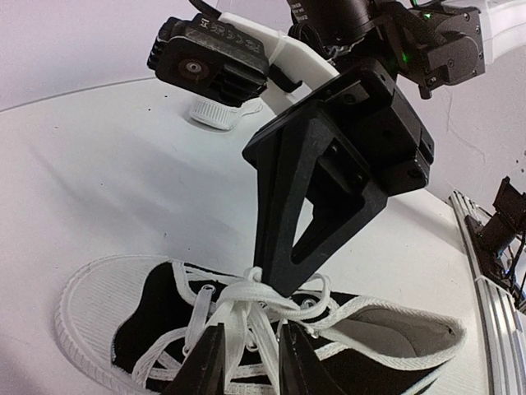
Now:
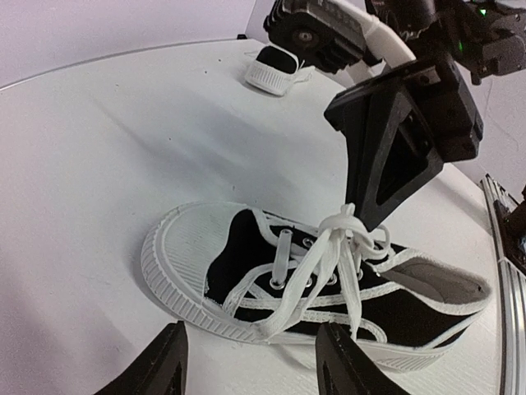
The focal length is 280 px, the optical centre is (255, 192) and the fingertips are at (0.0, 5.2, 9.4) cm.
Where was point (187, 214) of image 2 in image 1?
[98, 271]
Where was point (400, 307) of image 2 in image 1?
[347, 371]
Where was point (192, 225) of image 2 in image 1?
[102, 284]
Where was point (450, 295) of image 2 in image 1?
[418, 338]
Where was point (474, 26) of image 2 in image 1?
[417, 32]
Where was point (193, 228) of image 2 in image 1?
[102, 287]
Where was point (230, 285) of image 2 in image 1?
[139, 353]
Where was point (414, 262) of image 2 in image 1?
[366, 310]
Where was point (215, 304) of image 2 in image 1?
[124, 373]
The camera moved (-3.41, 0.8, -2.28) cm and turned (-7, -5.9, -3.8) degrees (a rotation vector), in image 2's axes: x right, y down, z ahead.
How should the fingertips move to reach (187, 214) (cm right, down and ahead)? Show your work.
Same point in image 1: (98, 271)
Lens distortion: too large to triangulate
Depth by eye ~ 17.5 cm
Right of the camera ~ -4.4 cm
Down from the camera ~ 1.4 cm
From the fingertips = (right, down, depth) - fingertips = (-4.4, 1.4, 17.5) - (0.0, 5.2, 9.4) = (-4.4, -3.8, 8.1) cm
Between the fingers? no
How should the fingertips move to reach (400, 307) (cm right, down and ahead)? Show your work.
Same point in image 1: (347, 371)
Lens distortion: too large to triangulate
Depth by eye ~ 14.0 cm
Right of the camera ~ 8.5 cm
Down from the camera ~ 6.7 cm
From the fingertips = (right, down, depth) - fingertips = (8.5, 6.7, 14.0) - (0.0, 5.2, 9.4) = (8.5, 1.5, 4.6) cm
Between the fingers? no
